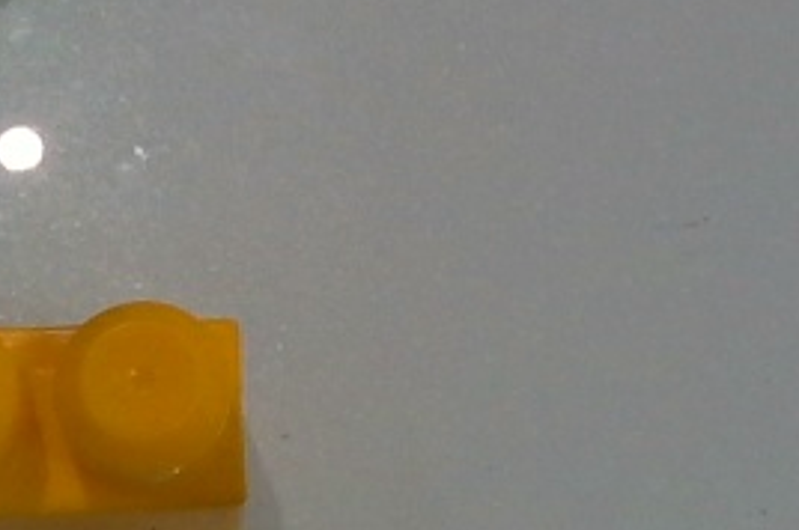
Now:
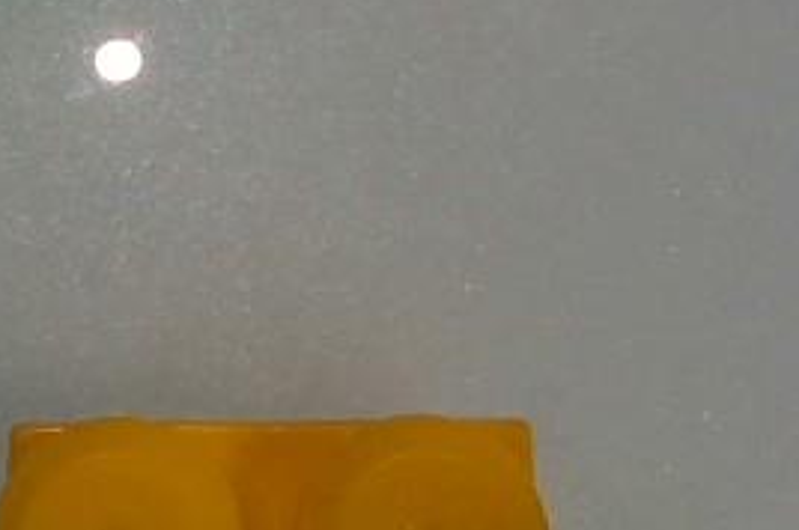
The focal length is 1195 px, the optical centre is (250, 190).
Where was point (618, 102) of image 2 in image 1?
[348, 115]
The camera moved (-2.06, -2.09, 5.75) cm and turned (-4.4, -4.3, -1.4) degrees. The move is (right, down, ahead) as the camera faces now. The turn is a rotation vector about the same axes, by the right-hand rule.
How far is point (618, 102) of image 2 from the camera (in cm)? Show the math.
Same point in image 1: (348, 115)
Lens distortion: small
Without the rotation = (348, 115) rotated by (4.4, 4.3, 1.4) degrees = (443, 25)
Disparity in x = 443 - 618 = -175 px
Pixels from centre = 443 - 250 = 193 px
Depth = (focal length · move right - pixels from centre · move ahead) / disparity = (1195 · (-2.06) - 193 · 5.75) / (-175) = (-2461.7 - 1109.75) / (-175) = -3571.45 / (-175) = 20.4 cm
